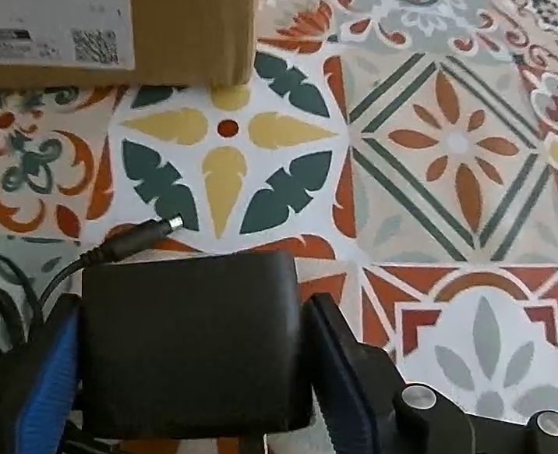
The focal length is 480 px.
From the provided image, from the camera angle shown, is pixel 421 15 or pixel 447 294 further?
pixel 421 15

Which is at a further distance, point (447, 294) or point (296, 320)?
point (447, 294)

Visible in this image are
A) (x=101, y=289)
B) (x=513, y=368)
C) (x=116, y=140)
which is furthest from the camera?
(x=116, y=140)

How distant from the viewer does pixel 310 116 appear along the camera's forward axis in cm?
18.1

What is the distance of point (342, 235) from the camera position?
0.530 feet

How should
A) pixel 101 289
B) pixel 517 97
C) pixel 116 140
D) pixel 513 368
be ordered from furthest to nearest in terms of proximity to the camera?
pixel 517 97, pixel 116 140, pixel 513 368, pixel 101 289

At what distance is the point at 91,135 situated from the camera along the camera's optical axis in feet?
0.558

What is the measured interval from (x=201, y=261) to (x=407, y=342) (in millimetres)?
78

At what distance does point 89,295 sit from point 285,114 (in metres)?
0.109

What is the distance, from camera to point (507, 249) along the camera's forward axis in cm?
16.4

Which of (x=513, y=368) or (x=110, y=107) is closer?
(x=513, y=368)

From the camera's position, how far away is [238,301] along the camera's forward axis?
0.102 m

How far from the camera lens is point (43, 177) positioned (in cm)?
16.1

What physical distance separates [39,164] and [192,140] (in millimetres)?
59

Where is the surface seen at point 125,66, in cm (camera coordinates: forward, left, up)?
(16.3, 5.6, 5.9)

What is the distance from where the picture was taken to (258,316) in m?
0.101

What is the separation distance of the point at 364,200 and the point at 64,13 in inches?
4.81

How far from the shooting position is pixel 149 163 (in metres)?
0.167

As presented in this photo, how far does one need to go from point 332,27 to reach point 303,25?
0.044ft

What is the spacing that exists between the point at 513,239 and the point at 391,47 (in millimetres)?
99

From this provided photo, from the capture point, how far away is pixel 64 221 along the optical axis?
0.507 feet

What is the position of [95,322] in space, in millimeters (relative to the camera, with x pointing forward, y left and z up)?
(100, 40, -22)

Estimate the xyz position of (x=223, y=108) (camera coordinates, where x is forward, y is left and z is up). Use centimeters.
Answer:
(18.0, 2.1, 4.6)
